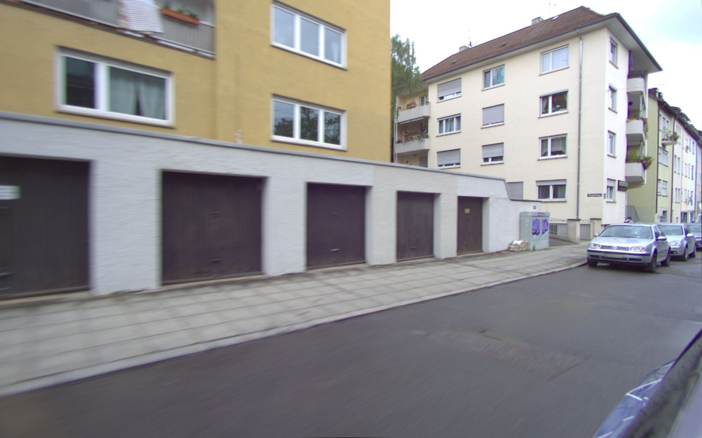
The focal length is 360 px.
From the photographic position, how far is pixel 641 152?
30.2m

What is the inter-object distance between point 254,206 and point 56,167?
3.39 meters

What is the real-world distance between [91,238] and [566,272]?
11.4 m

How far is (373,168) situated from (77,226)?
258 inches

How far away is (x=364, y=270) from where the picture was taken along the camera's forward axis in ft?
30.1

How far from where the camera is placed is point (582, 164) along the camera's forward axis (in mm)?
23691

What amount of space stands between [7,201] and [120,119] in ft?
13.1

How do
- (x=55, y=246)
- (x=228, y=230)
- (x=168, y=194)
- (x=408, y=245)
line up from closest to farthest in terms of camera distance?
(x=55, y=246), (x=168, y=194), (x=228, y=230), (x=408, y=245)

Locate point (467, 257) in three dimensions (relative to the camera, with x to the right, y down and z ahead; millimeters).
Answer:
(4146, 1392, 12419)

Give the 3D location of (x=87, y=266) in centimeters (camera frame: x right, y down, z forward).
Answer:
(-425, 82, 595)

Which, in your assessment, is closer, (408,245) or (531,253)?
(408,245)

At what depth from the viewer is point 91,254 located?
5.95 metres

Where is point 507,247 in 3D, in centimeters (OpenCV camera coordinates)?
(649, 128, 1459)

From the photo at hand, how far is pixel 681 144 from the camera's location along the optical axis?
126 ft

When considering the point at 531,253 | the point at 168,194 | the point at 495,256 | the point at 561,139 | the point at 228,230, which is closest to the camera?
the point at 168,194

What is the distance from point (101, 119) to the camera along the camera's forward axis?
8507 mm

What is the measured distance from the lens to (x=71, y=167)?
5811mm

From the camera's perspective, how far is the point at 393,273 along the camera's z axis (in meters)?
8.96

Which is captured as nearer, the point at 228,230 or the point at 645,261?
the point at 228,230

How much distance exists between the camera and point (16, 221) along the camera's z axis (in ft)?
17.7

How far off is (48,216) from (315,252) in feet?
16.8

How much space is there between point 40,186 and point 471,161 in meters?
28.8

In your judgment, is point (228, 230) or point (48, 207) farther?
point (228, 230)
